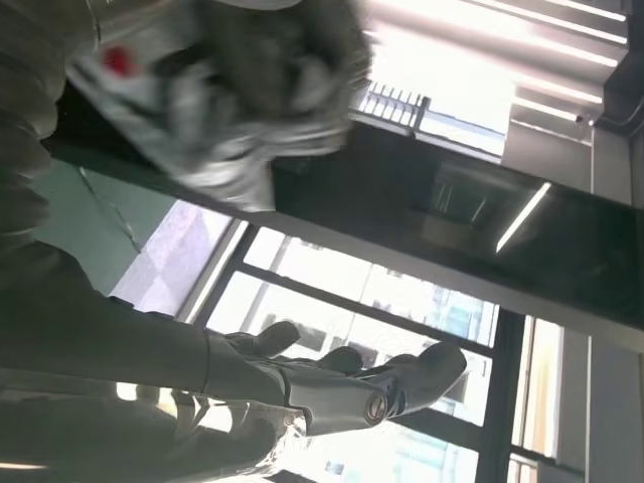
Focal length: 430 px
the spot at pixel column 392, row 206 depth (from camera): 41.8 centimetres
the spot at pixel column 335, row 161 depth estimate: 44.3 centimetres
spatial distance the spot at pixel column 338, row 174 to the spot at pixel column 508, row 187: 17.5 centimetres
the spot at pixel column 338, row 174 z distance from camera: 43.5 centimetres
